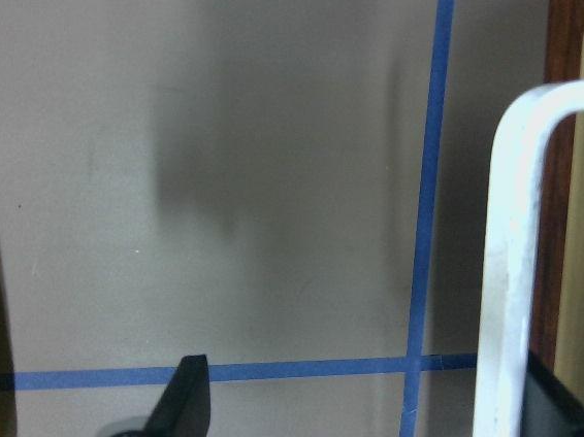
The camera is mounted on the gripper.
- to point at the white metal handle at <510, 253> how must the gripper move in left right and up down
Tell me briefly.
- Adjust 4.0 cm right and 4.5 cm up.
